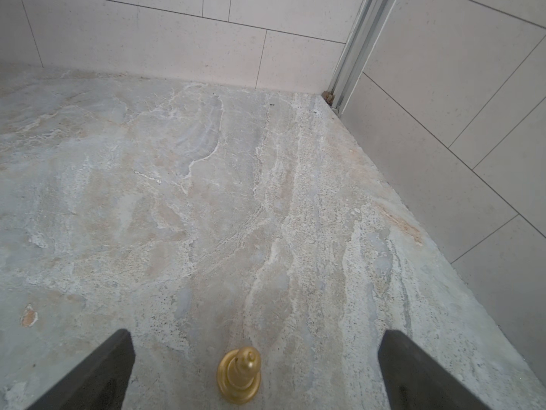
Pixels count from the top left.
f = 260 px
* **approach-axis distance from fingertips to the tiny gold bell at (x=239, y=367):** 2.1cm
